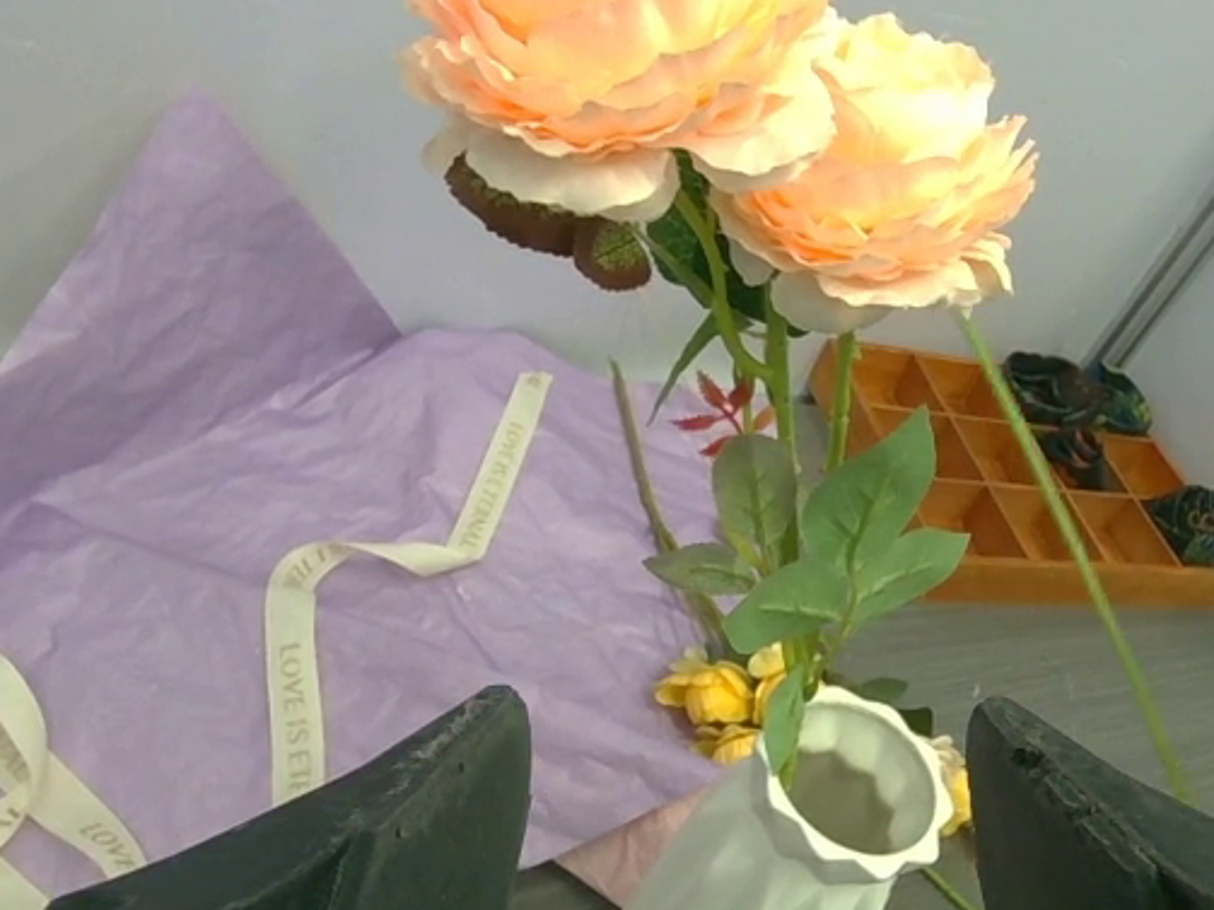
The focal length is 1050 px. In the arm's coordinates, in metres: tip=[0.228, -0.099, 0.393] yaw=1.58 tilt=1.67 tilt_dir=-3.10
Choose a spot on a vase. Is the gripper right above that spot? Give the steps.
Vase: at (756, 903)
Going straight down, the gripper lands: below the image
Error right in the image ≈ 0.075 m
Error up in the image ≈ 0.079 m
Image right, in the arm's axes = (cos(yaw), sin(yaw)) = (cos(1.58), sin(1.58)) = (-0.009, 1.000)
Image up, in the arm's axes = (-sin(yaw), cos(yaw)) = (-1.000, -0.009)
Move = error right × image right + error up × image up = 0.075 × (-0.009, 1.000) + 0.079 × (-1.000, -0.009) = (-0.080, 0.074) m
New position = tip + move = (0.228, -0.099) + (-0.080, 0.074) = (0.148, -0.025) m
Distance to move = √((-0.080)² + 0.074²) = 0.109 m
Lined up (within 0.02 m)? 0.109 ≥ 0.02, so no
